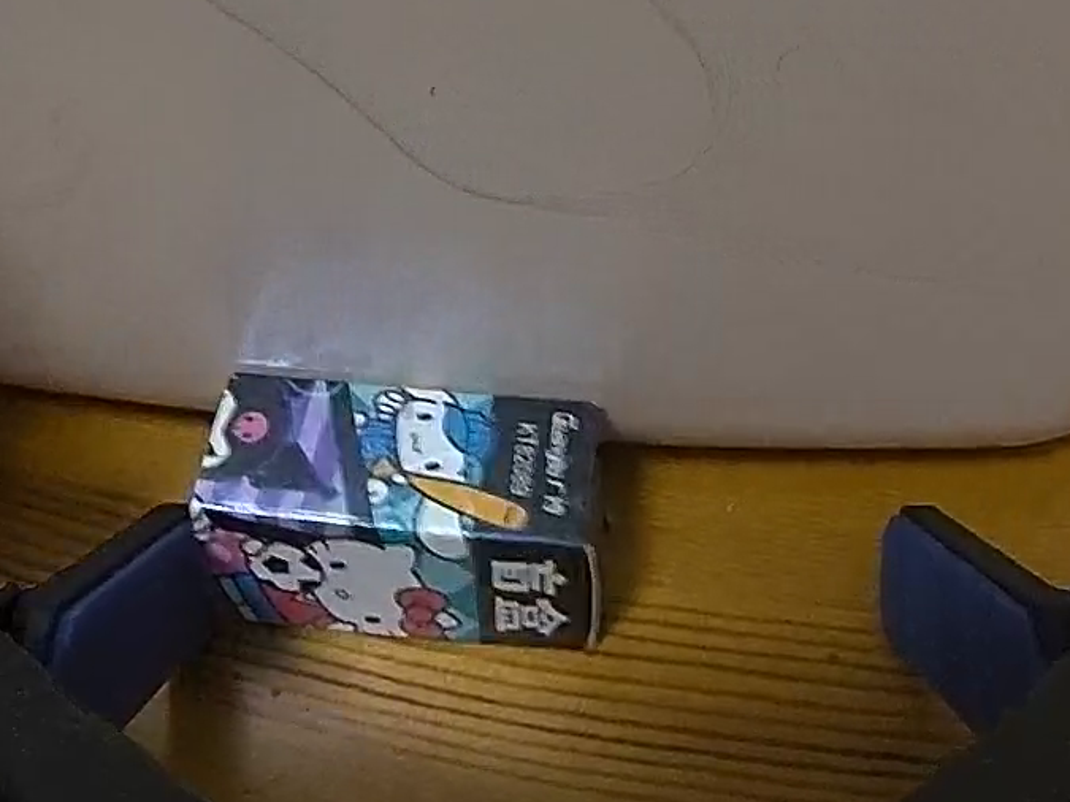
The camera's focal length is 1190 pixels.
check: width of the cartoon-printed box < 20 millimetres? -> No
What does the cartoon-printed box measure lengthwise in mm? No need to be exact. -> 45 millimetres.
